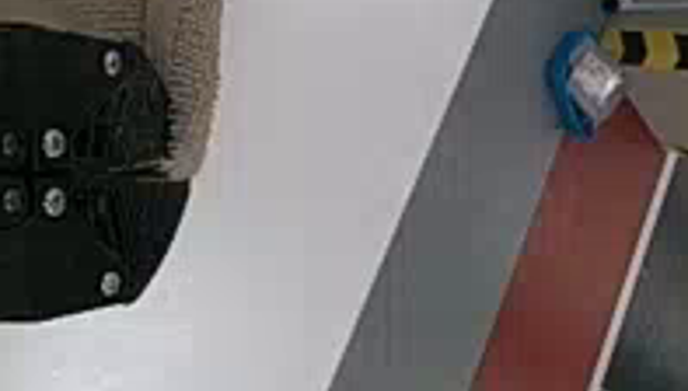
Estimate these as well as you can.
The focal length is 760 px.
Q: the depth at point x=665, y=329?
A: 3385 millimetres
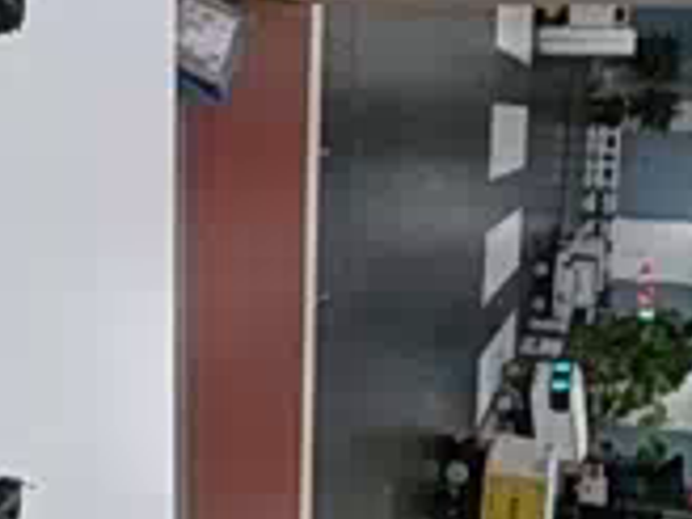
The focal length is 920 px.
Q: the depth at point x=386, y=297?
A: 4163 millimetres
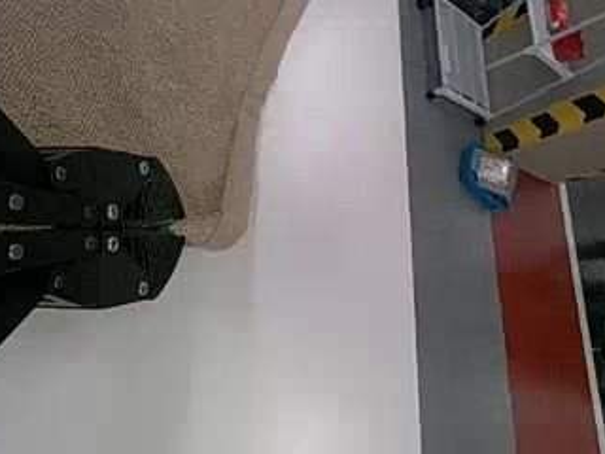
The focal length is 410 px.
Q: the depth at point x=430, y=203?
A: 1706 millimetres
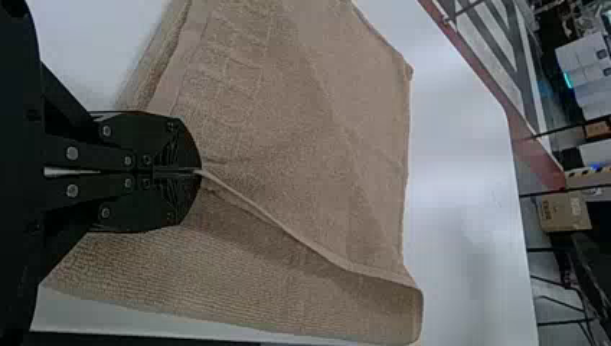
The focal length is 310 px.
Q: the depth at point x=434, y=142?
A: 528 millimetres
